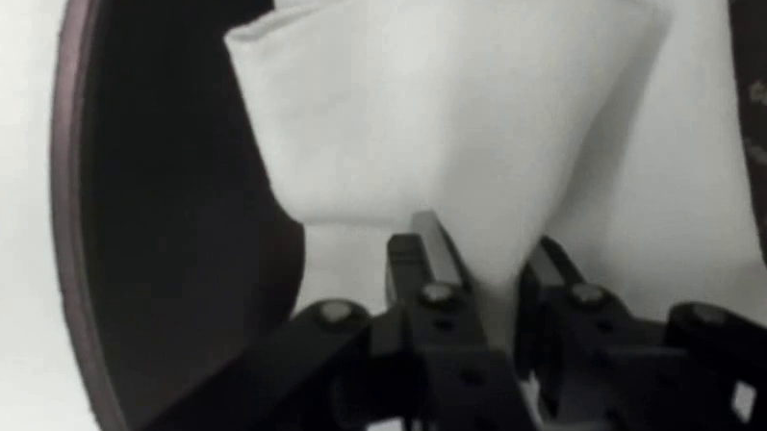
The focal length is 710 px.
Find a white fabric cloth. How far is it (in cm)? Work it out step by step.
Pixel: (483, 92)
Opposite edges: (262, 154), (737, 122)
Size in pixels = sqrt((737 - 262)**2 + (154 - 122)**2) = 476 px
True size ~ 11.0 cm
Depth = focal length * true size / size in pixels = 710 * 11.0 / 476 = 16.4 cm
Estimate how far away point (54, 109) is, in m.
0.146
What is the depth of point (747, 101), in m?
0.179
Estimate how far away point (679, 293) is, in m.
0.165
